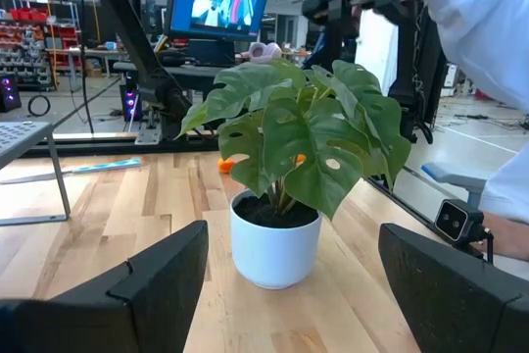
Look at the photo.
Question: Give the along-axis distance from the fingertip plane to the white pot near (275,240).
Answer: 15.8 cm

